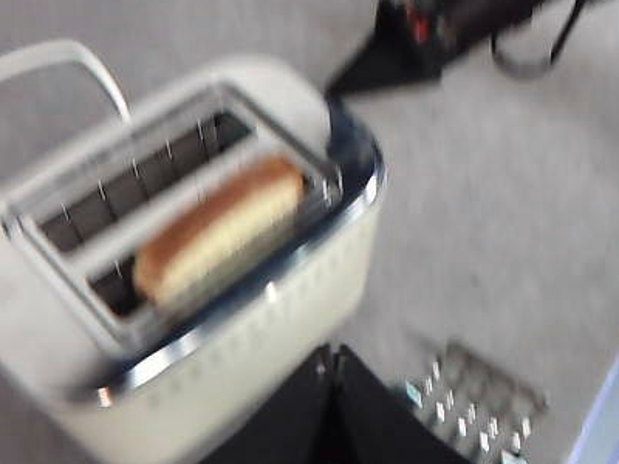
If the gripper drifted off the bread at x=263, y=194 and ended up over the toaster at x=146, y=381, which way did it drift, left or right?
left
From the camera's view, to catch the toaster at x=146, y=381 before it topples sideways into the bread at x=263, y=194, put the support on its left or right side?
right
